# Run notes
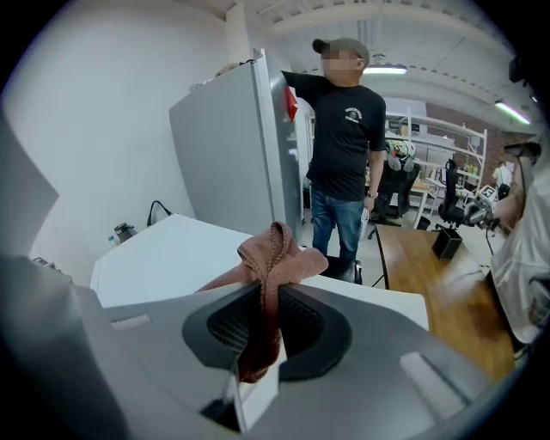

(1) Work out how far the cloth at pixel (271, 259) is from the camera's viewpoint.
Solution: 0.111 m
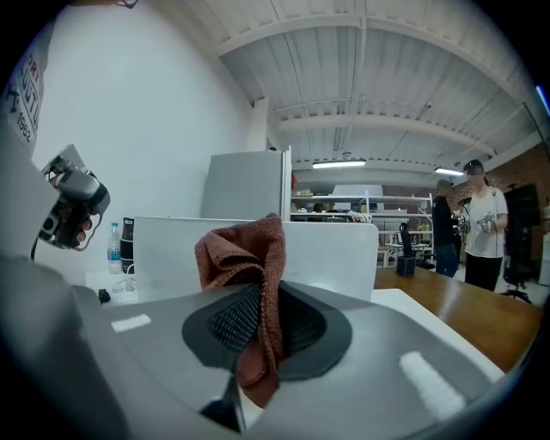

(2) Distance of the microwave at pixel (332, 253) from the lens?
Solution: 0.103 m
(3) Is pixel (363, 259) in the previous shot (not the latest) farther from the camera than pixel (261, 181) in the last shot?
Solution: Yes
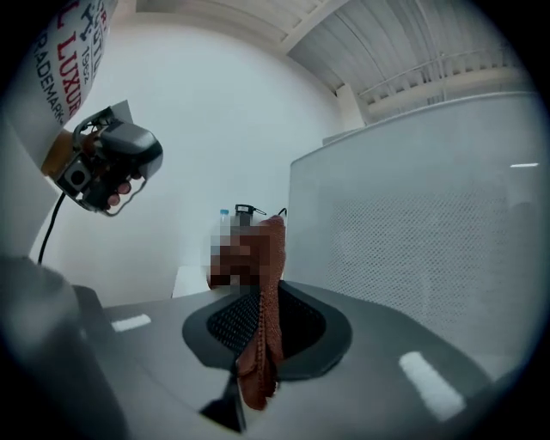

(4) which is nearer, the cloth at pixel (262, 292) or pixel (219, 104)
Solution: The cloth at pixel (262, 292)
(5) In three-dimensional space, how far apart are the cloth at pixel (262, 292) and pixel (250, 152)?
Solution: 0.623 m
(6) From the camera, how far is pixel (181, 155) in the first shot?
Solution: 0.550 m
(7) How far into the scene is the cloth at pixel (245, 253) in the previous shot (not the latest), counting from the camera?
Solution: 0.109 m
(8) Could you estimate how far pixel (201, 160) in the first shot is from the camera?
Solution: 0.529 m
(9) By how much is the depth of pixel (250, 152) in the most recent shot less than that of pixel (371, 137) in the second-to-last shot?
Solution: 1.456 m
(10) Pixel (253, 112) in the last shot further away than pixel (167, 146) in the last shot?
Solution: Yes
